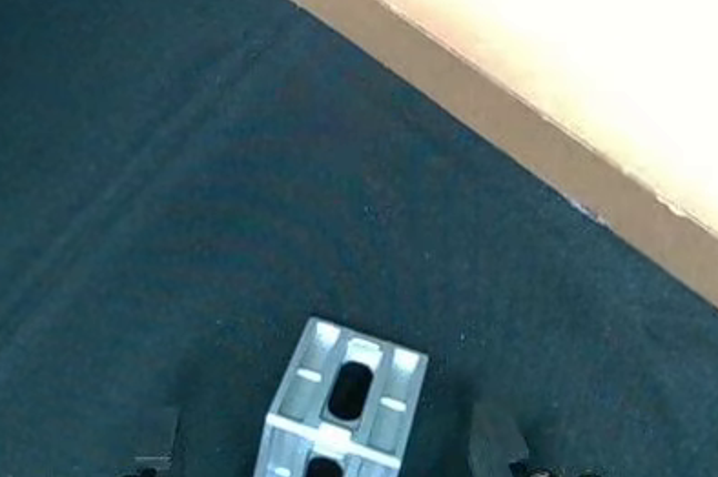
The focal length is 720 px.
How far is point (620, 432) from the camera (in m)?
0.187
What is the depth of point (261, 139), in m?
0.223
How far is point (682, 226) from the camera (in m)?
0.169
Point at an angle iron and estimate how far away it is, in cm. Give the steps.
Position in the image: (339, 454)
Edge pixels: (267, 417), (402, 460)
Size in pixels = sqrt((402 - 267)**2 + (460 - 417)**2) = 142 px
Real size ~ 3.3 cm
Distance = focal length * real size / size in pixels = 720 * 3.3 / 142 = 16.7 cm
